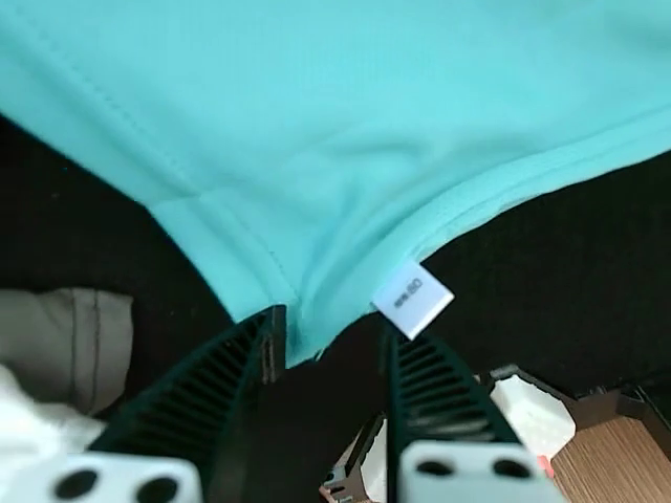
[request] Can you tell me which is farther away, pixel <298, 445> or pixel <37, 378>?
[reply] Pixel <298, 445>.
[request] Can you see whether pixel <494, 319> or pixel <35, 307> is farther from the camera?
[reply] Pixel <494, 319>.
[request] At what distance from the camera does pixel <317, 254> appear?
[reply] About 146 millimeters.
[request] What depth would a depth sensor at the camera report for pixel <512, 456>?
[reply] About 76 millimeters.
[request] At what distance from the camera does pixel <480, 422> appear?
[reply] About 85 millimeters.
